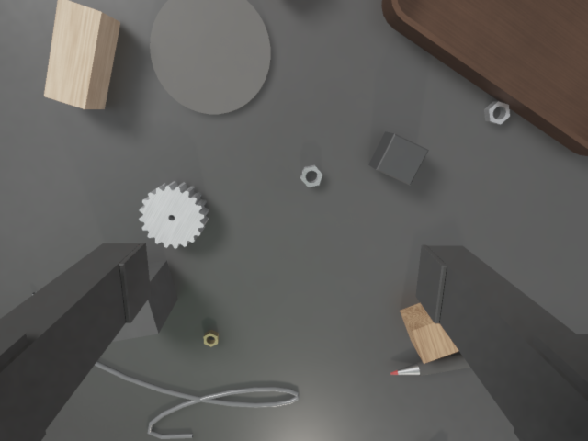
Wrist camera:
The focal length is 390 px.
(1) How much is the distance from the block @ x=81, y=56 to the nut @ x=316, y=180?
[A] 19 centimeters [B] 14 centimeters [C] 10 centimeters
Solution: A
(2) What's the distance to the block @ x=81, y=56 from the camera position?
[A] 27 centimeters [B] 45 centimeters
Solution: A
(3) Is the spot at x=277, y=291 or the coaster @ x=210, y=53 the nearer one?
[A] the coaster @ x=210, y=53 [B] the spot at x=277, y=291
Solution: A
